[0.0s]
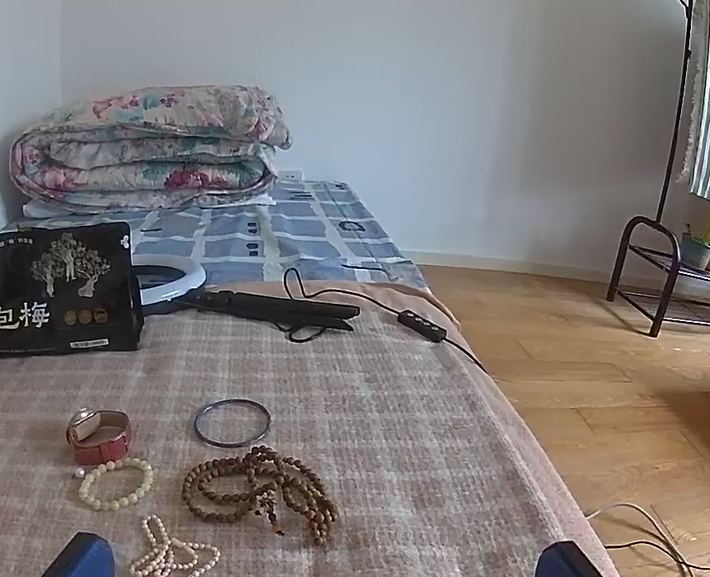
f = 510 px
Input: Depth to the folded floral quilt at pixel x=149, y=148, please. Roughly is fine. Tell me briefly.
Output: 1.22 m or so.
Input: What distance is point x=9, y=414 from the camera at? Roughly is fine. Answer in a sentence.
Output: It's roughly 0.41 m from the lens.
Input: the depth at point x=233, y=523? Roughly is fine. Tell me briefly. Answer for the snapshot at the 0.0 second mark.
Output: Around 0.33 m.
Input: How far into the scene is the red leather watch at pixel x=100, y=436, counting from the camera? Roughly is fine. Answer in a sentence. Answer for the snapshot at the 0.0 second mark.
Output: That's 0.40 m.
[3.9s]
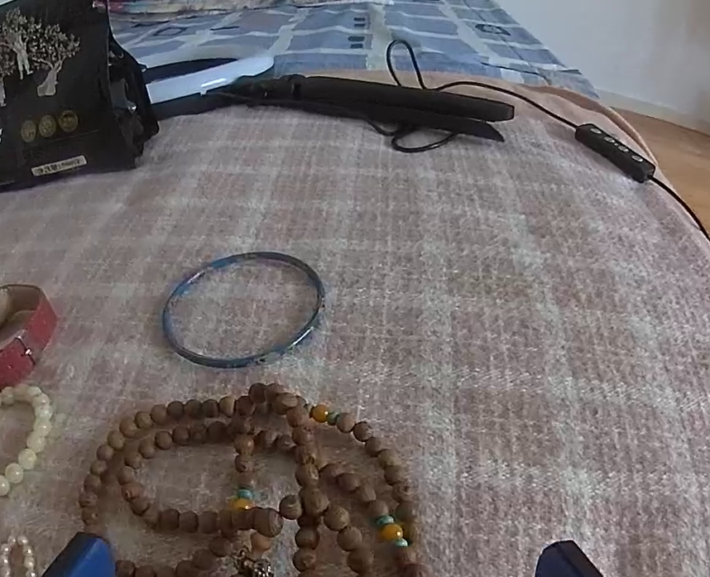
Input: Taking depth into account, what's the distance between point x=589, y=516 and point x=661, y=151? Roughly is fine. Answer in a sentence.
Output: That's roughly 1.46 m.
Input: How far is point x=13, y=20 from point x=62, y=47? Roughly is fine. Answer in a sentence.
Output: It's about 0.05 m.
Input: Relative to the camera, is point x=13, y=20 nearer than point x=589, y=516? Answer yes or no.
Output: no
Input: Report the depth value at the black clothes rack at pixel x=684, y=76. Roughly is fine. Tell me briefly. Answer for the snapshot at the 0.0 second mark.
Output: Depth: 1.51 m.
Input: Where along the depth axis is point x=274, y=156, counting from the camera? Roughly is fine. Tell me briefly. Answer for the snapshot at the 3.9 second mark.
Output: Roughly 0.33 m.
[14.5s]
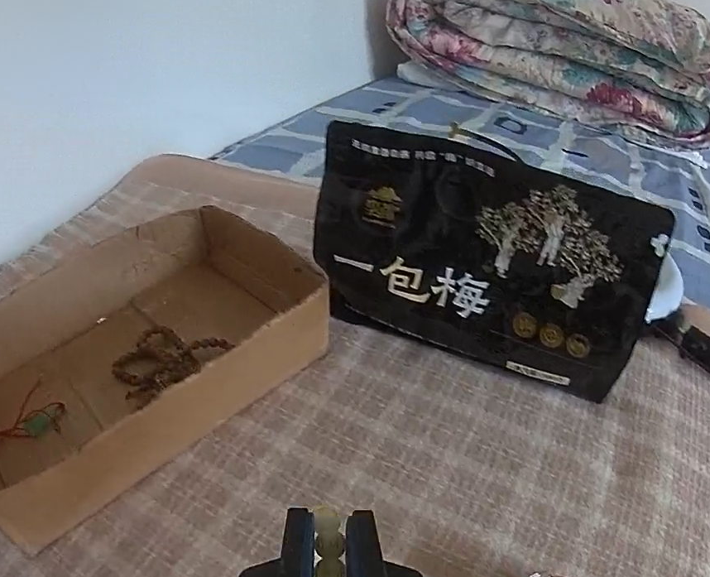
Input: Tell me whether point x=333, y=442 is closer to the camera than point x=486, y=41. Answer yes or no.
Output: yes
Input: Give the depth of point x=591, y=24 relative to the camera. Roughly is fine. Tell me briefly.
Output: Maybe 0.82 m.
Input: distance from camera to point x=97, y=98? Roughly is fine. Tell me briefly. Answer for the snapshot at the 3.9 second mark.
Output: 0.30 m, roughly.
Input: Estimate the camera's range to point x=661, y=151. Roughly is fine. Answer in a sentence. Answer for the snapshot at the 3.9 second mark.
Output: I'd say 1.26 m.
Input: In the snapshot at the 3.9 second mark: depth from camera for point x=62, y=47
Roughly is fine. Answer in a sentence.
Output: The camera is 0.29 m from point x=62, y=47.
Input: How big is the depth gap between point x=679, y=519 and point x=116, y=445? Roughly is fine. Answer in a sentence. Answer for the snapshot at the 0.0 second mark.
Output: Depth difference is 0.41 m.
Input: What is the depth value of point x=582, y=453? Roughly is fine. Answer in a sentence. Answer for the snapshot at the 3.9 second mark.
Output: It's 0.16 m away.
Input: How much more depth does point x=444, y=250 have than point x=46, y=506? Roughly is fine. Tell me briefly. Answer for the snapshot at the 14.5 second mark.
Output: 0.13 m farther.
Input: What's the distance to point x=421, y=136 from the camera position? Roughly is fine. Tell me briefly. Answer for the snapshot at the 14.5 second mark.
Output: Roughly 0.32 m from the viewpoint.
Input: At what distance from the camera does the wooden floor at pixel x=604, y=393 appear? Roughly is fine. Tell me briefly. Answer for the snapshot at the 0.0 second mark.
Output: Depth: 1.22 m.
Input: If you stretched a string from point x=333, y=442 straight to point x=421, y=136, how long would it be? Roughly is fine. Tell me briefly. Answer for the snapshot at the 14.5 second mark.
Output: Roughly 0.20 m in a straight line.
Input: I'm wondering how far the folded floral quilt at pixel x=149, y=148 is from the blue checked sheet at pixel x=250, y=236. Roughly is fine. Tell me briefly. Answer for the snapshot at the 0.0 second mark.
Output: About 0.43 m, straight-line.
